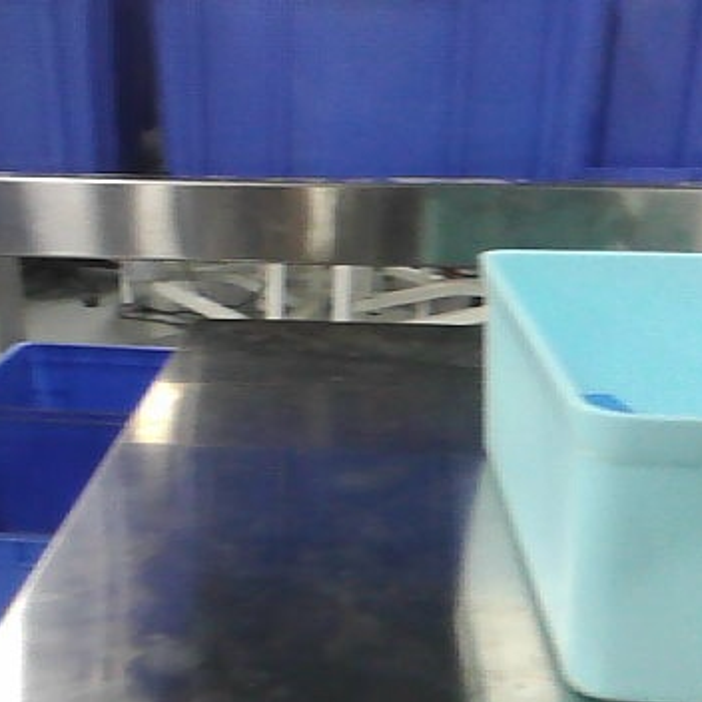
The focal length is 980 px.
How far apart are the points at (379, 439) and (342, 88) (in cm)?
27.3
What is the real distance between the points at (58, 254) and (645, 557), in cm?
56.3
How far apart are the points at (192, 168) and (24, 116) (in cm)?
13.6
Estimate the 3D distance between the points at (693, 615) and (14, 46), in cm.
66.7
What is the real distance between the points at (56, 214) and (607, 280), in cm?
41.7
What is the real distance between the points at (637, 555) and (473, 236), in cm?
46.7
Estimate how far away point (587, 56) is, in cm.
83.3
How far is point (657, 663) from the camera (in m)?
0.299
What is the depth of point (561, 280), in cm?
48.4
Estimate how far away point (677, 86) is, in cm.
83.3
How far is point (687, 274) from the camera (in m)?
0.478
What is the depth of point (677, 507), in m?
0.278
